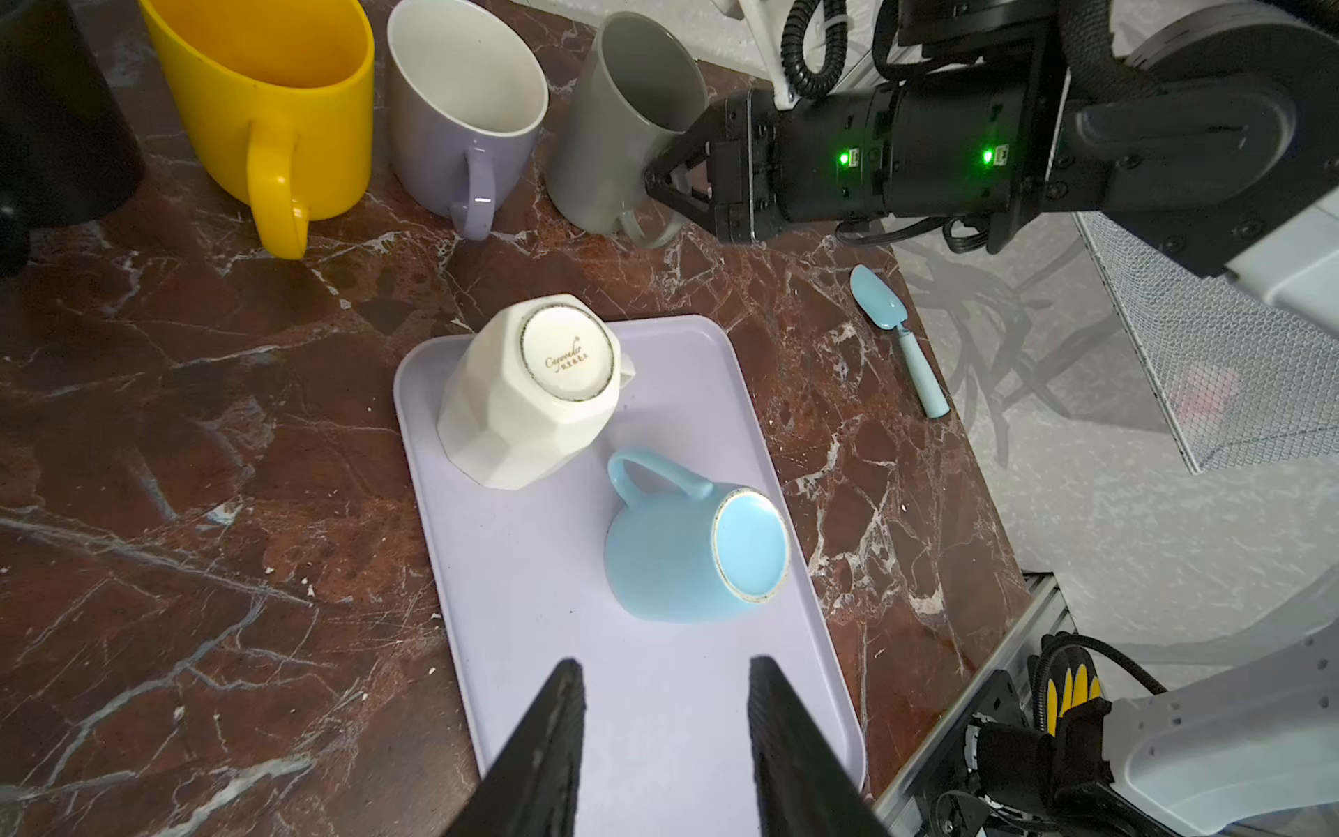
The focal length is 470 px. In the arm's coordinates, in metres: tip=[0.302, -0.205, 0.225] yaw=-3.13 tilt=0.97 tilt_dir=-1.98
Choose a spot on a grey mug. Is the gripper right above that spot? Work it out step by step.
Grey mug: pixel (623, 123)
Where the gripper would land: (465, 647)
Gap right in the picture ≈ 0.030 m
Gap up in the picture ≈ 0.279 m
Picture right, in the arm's axes = (cos(yaw), sin(yaw)) = (cos(-3.13), sin(-3.13)) = (-1.000, -0.012)
Picture up, in the arm's axes = (-sin(yaw), cos(yaw)) = (0.012, -1.000)
Move = gap right × picture right + gap up × picture up = 0.030 × (-1.000, -0.012) + 0.279 × (0.012, -1.000) = (-0.027, -0.279) m
Goal = tip + move = (0.302, -0.205) + (-0.027, -0.279) = (0.275, -0.484) m
Length of the move = √((-0.027)² + (-0.279)²) = 0.280 m
Lined up (within 0.02 m)? 0.280 ≥ 0.02, so no
